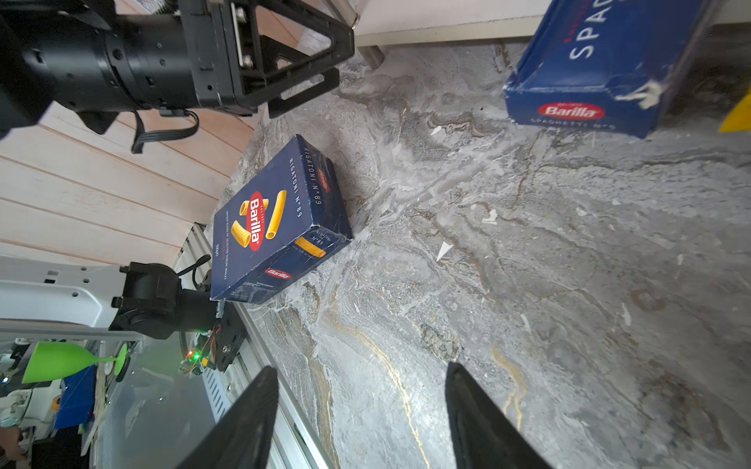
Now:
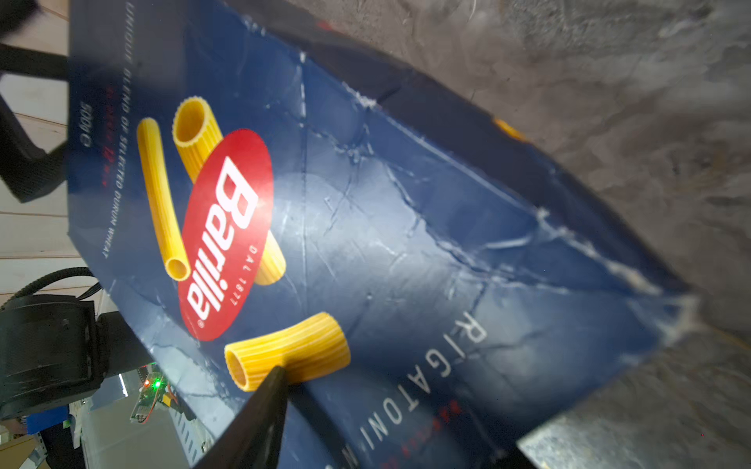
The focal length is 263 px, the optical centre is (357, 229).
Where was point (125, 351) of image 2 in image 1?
[193, 313]
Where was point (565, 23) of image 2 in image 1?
[424, 150]
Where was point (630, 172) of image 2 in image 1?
[440, 198]
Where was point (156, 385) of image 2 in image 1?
[196, 356]
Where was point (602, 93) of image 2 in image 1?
[433, 173]
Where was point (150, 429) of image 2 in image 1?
[179, 397]
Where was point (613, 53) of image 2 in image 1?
[436, 160]
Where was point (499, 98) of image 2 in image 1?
[404, 174]
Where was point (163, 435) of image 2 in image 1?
[191, 396]
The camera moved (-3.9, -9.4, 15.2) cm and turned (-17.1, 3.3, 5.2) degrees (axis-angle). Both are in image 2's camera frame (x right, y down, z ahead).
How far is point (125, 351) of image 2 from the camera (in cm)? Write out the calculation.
In image 1: (193, 313)
Lens distortion: small
With the camera's turn undone = (193, 313) rotated by (17.1, -3.3, -5.2) degrees = (186, 248)
Disparity in y = 248 - 351 = -103 px
Pixels from centre = 248 - 229 = 19 px
Depth = (focal length * move down - pixels from centre * move ahead) / disparity = (263 * (-9.4) - 19 * 15.2) / (-103) = (-2472.2 - 288.8) / (-103) = -2761 / (-103) = 26.8 cm
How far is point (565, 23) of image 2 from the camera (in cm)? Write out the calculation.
In image 1: (424, 150)
Lens distortion: small, but non-square pixels can throw off triangulation
Depth by eye ≈ 11.0 cm
